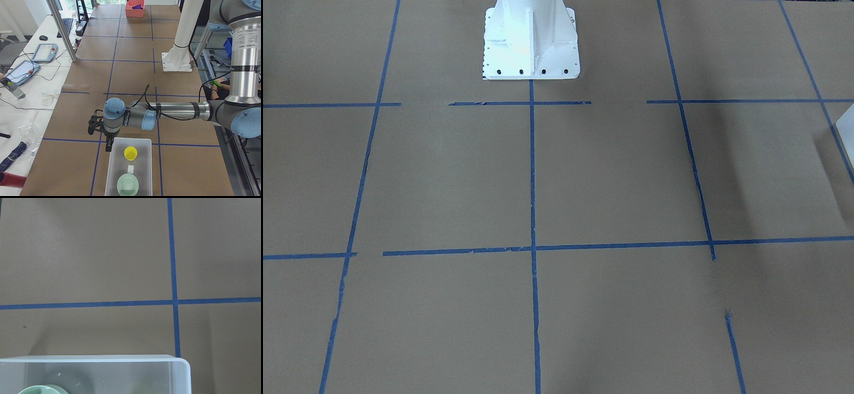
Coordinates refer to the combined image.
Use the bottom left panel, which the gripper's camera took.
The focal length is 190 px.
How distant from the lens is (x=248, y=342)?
1.213 feet

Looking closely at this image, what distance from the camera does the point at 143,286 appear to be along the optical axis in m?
0.398

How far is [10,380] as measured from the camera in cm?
38.3

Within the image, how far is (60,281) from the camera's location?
41.1cm

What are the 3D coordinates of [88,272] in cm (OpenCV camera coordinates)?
(-9.2, -5.3, 41.0)

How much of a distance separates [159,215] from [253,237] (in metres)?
0.205

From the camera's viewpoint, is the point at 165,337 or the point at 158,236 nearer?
the point at 165,337

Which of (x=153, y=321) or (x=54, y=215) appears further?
(x=54, y=215)

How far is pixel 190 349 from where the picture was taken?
1.229 feet

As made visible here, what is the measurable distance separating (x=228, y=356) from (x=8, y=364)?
1.456 feet

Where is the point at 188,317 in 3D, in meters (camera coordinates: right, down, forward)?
(0.116, 0.041, 0.384)

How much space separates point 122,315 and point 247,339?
25.1cm

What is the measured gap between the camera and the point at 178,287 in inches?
15.50

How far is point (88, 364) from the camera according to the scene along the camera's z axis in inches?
14.92

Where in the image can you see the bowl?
(43,389)

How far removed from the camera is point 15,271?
42.0 cm

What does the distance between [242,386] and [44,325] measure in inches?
16.15

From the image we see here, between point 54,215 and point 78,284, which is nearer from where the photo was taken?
point 78,284
